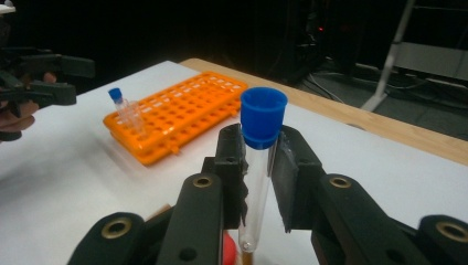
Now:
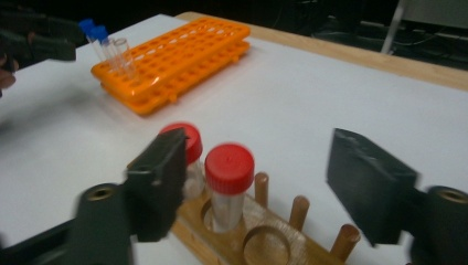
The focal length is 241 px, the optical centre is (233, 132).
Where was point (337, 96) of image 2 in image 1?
[324, 154]
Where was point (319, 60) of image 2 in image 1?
[310, 116]
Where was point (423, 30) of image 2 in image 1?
[414, 75]
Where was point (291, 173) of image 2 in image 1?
[279, 231]
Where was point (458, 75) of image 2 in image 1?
[434, 137]
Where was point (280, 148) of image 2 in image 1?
[270, 205]
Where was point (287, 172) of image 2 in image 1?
[275, 230]
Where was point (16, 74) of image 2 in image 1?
[34, 115]
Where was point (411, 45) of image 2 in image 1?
[403, 89]
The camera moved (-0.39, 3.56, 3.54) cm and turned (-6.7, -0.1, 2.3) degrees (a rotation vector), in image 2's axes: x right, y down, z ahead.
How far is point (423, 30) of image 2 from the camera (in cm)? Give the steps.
Match in image 1: (414, 75)
Lens distortion: small
With the camera's turn undone = (414, 75) rotated by (6.7, 0.1, -2.3) degrees = (418, 37)
Parallax in y = 37 - 30 = 7 px, too small to triangulate
Depth ~ 171.6 cm
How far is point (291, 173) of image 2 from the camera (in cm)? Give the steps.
Match in image 1: (279, 231)
Lens distortion: small
With the camera's turn undone = (279, 231) rotated by (6.7, 0.1, -2.3) degrees = (281, 198)
Parallax in y = 198 - 173 = 25 px
Pixels from centre = 198 - 132 = 66 px
Depth = (focal length * move down - pixels from centre * move ahead) / parallax = (241 * 3.56 - 66 * 3.54) / 25 = (857.96 - 233.64) / 25 = 624.32 / 25 = 25.0 cm
